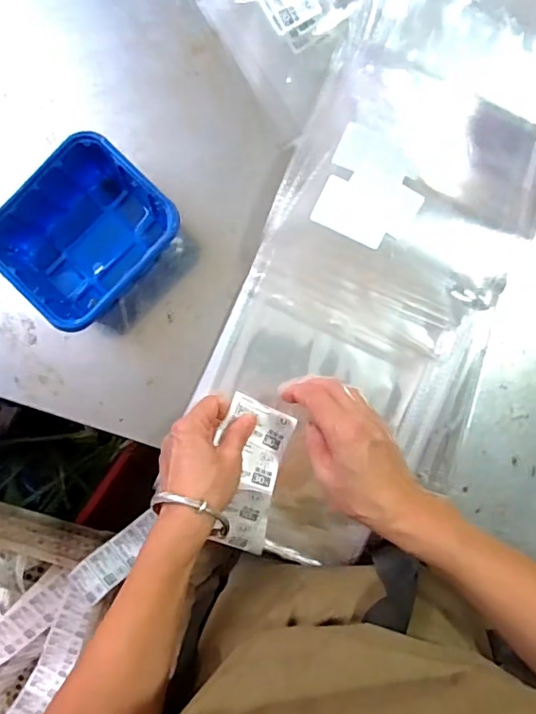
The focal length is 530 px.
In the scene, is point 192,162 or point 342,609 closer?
point 342,609

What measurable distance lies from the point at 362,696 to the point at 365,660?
0.094 feet

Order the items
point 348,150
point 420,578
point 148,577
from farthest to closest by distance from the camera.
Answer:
1. point 348,150
2. point 420,578
3. point 148,577

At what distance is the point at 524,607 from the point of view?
33.2 cm

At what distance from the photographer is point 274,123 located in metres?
0.51

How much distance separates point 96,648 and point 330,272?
343 millimetres

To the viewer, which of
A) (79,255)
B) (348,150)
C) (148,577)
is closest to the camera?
(148,577)

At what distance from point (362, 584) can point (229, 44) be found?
0.49 meters

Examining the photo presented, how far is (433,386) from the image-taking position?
48.7 centimetres

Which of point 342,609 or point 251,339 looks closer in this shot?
point 342,609

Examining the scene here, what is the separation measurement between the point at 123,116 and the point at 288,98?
0.15 m

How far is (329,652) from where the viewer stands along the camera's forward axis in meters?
0.30

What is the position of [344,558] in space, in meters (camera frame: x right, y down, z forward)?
(0.070, 0.185, 0.483)

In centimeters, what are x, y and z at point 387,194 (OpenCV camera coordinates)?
(9.9, -13.4, 44.4)

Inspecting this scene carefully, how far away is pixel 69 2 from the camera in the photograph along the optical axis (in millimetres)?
513

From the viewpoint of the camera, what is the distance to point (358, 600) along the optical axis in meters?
0.39

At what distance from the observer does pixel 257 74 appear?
0.51 metres

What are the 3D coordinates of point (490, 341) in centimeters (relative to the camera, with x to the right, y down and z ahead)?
(20.6, -1.4, 49.1)

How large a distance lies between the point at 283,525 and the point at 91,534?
0.62m

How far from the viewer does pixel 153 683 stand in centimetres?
34.4

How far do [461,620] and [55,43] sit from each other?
0.61 meters

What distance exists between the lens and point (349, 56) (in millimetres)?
479

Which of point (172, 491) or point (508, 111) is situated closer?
point (172, 491)
